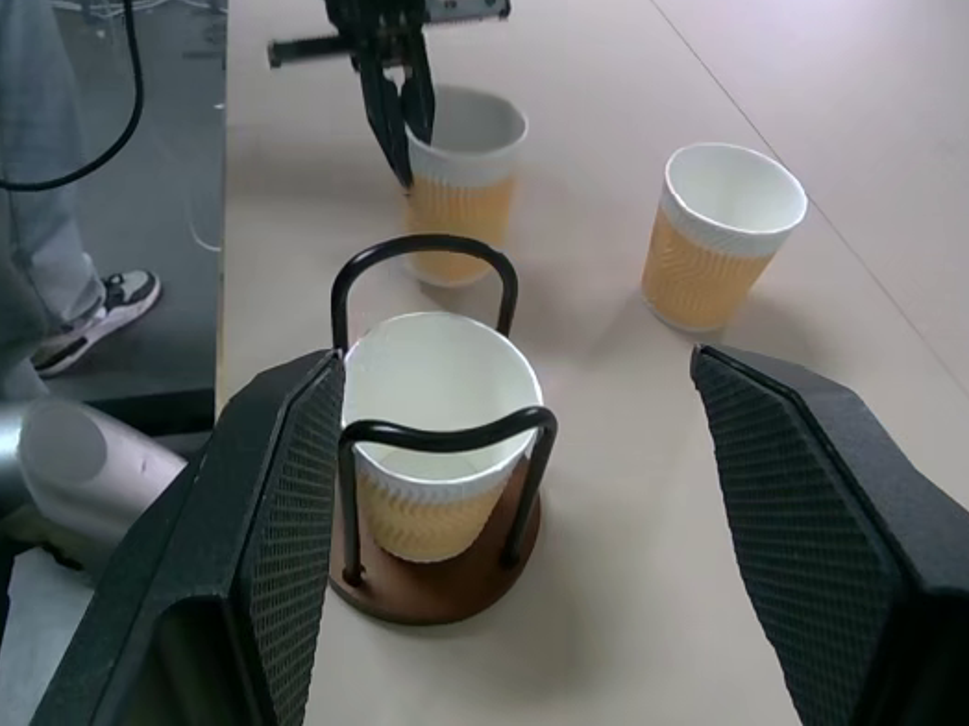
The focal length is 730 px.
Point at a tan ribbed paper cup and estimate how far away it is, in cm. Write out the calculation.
Pixel: (731, 204)
Edges: (651, 304), (761, 155)
Span in pixels = sqrt((761 - 651)^2 + (304 - 155)^2) = 185 px
Physical span: about 10.0 cm
Distance from the camera = focal length * physical span / span in pixels = 730 * 10.0 / 185 = 39.5 cm
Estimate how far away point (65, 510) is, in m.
0.43
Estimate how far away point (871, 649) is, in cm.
6.3
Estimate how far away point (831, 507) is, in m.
0.07
